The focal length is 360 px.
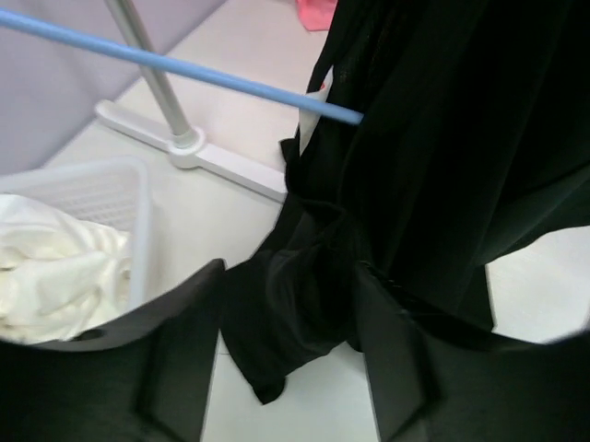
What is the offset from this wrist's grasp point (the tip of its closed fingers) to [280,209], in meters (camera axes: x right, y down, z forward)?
(-0.017, -0.038, 0.294)

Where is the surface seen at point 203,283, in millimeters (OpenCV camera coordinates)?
(-29, 19, 113)

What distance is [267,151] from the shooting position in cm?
49.7

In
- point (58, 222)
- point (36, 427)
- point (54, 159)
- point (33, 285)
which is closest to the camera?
point (36, 427)

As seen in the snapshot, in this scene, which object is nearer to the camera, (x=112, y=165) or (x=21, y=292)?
(x=21, y=292)

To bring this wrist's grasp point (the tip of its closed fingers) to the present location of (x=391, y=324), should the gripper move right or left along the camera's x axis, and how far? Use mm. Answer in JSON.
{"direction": "right", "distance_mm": 27}

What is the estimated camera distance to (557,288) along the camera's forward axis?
1.183 feet

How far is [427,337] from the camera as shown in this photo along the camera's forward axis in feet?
0.234

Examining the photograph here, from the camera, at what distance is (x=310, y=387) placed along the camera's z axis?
350 mm

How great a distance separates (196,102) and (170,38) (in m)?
0.167

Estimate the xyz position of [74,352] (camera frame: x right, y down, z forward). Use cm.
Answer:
(-2.9, 1.6, 4.6)

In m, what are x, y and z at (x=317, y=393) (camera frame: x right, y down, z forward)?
(0.020, 0.164, 0.346)

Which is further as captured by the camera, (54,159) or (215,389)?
(54,159)

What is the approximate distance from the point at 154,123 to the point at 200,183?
0.428ft

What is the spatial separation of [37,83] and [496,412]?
631 mm

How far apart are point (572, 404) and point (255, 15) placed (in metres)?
0.742

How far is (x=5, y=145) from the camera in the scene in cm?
49.7

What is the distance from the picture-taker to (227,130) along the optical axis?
52.7 cm

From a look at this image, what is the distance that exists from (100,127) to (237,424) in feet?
1.602

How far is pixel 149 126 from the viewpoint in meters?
0.528

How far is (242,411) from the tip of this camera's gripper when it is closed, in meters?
0.262

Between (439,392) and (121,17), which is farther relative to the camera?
(121,17)

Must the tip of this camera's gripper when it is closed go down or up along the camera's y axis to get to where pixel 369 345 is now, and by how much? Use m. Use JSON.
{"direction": "down", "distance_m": 0.021}

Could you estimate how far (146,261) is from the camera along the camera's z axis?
0.331 m

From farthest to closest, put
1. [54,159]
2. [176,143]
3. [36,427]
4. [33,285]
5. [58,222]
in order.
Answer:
[54,159] → [176,143] → [58,222] → [33,285] → [36,427]

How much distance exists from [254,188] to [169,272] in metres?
0.147

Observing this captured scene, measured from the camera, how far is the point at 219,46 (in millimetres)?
624
